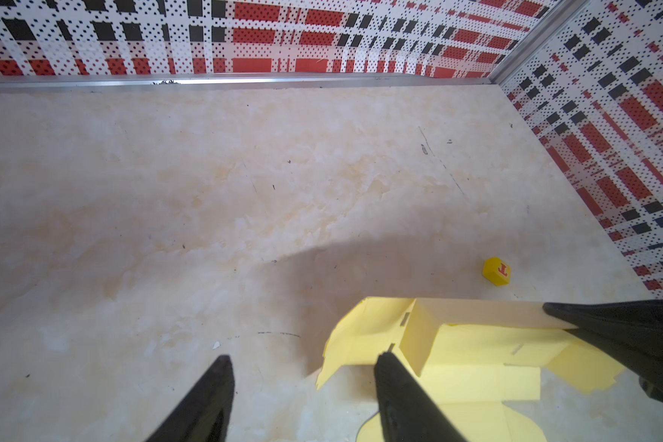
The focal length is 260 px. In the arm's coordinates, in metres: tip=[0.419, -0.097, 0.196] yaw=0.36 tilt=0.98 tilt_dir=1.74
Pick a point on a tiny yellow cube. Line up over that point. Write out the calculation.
Tiny yellow cube: pixel (495, 271)
Going straight down, the gripper lands at: (252, 371)
Offset right in the picture ≈ 0.340 m
Offset up in the picture ≈ 0.118 m
Picture right, in the arm's axes = (cos(yaw), sin(yaw)) = (cos(0.36), sin(0.36)) = (0.936, 0.352)
Picture up, in the arm's axes = (-sin(yaw), cos(yaw)) = (-0.352, 0.936)
Move = offset right * picture right + offset up * picture up = 0.340 * (0.936, 0.352) + 0.118 * (-0.352, 0.936) = (0.277, 0.230) m
Target = tip + move = (0.419, -0.097) + (0.277, 0.230) = (0.696, 0.133) m
Distance to move = sqrt(0.277^2 + 0.230^2) = 0.360 m
Lined up to begin with (within 0.02 m)? 0.360 >= 0.02, so no
